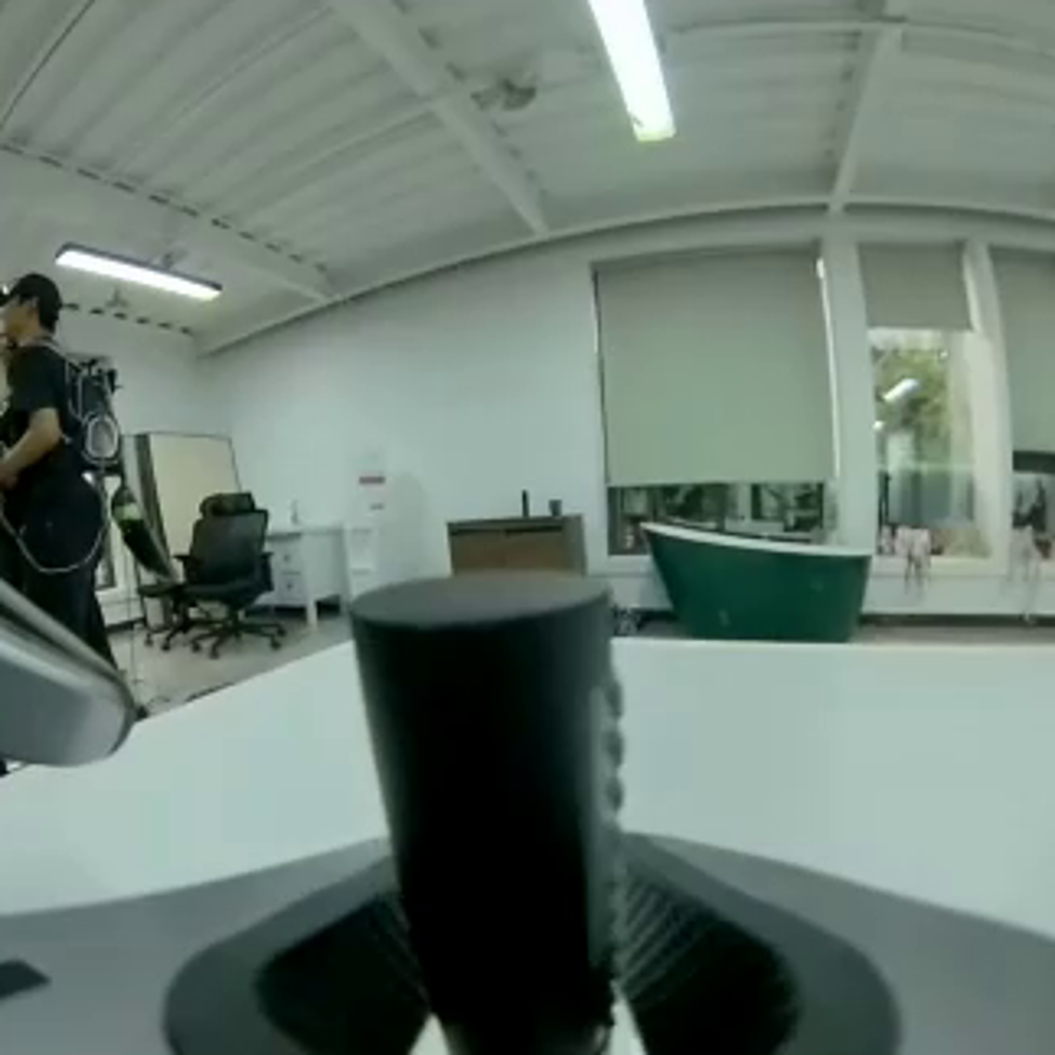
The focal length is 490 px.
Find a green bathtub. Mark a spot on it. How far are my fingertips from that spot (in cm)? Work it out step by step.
Where the fingertips would meet: at (505, 820), depth ~ 10.7 cm
Green bathtub: at (726, 583), depth ~ 236.2 cm
Forward = object depth - fingertip depth = 236.2 - 10.7 = 225.5 cm
Right of the fingertips ~ 95.7 cm
Down from the fingertips ~ -8.7 cm
Total distance = sqrt(forward**2 + right**2 + down**2) = sqrt(225.5**2 + 95.7**2 + (-8.7)**2) = 245.1 cm
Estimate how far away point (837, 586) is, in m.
2.224
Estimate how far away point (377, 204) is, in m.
2.558
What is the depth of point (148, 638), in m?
3.149
